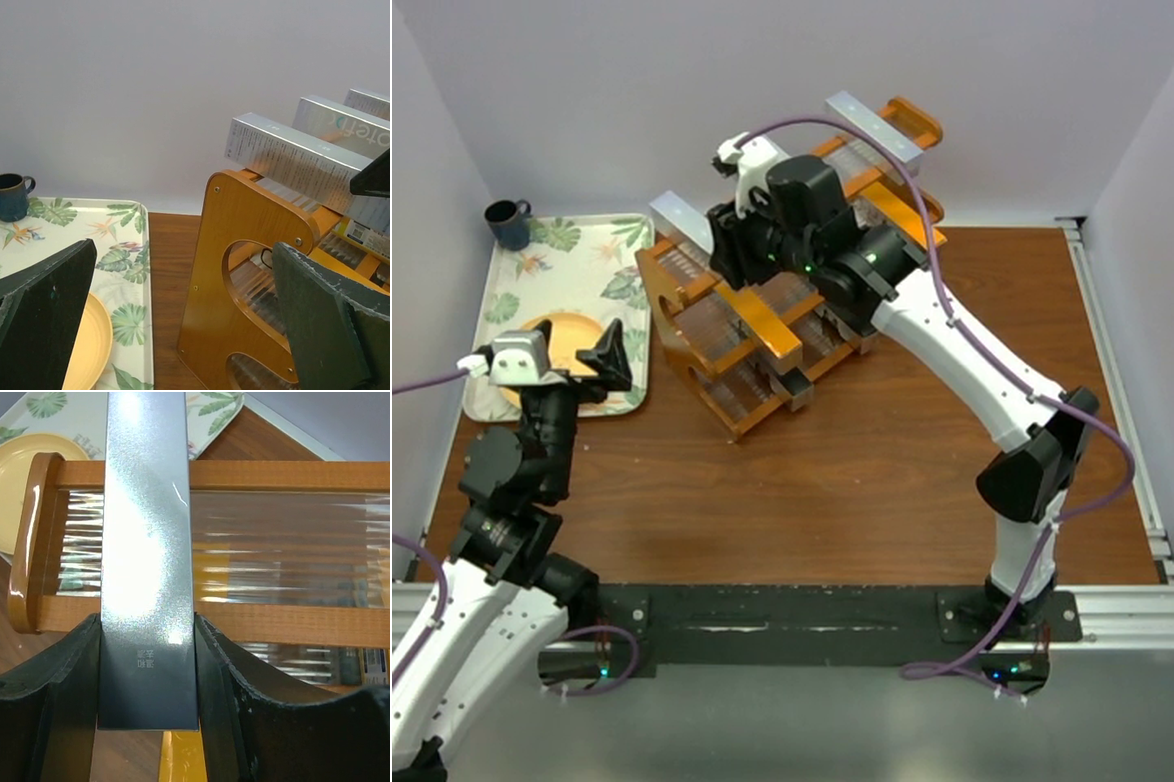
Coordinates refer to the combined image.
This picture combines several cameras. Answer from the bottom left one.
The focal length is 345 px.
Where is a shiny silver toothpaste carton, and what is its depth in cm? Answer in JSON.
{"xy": [148, 520], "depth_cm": 14.5}
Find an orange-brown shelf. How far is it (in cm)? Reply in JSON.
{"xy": [284, 477], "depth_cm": 19.4}
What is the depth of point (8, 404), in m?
0.594
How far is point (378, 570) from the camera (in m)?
0.179
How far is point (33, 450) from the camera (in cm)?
53.9
